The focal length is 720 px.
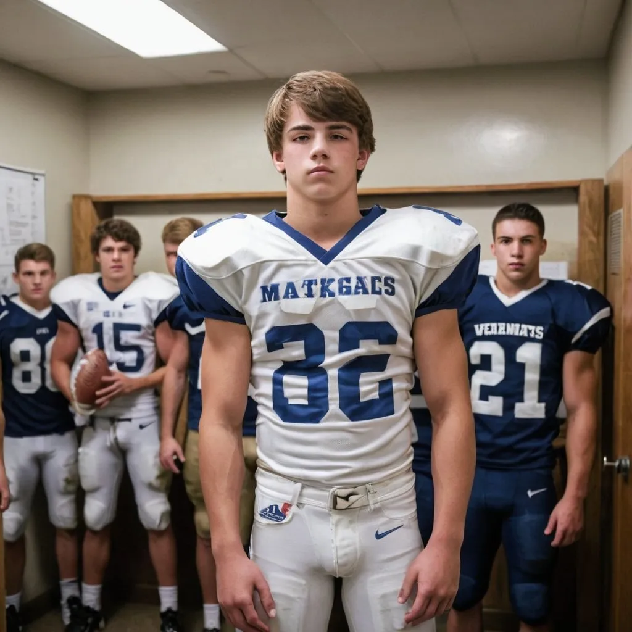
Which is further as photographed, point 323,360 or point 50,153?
point 50,153

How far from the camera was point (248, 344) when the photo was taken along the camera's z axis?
1308 mm

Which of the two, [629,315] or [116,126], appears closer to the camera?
[629,315]

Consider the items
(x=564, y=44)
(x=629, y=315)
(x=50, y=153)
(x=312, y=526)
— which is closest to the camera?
(x=312, y=526)

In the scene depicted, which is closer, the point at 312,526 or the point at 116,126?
the point at 312,526

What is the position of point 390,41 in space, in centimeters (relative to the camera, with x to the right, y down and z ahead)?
(27, -97, 256)

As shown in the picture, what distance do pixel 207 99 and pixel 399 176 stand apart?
929mm

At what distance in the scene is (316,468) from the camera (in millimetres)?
1249

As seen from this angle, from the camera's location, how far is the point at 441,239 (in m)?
1.26

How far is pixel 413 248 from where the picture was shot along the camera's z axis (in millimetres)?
1245

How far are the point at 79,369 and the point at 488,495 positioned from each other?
4.68 ft

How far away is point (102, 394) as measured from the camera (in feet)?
8.36

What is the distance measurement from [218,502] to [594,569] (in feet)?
6.30

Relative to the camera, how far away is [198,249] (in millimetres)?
1281

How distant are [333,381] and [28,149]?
86.7 inches

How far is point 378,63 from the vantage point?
112 inches

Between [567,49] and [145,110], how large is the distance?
1.81 m

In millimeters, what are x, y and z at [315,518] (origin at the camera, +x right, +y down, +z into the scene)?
(-1, 348, 1245)

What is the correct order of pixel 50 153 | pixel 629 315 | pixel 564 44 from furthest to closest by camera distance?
1. pixel 50 153
2. pixel 564 44
3. pixel 629 315

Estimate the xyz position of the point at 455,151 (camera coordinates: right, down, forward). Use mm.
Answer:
(566, -669, 2938)

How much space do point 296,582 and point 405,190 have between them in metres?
1.97

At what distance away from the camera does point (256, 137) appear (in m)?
3.16

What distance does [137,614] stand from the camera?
2.96m
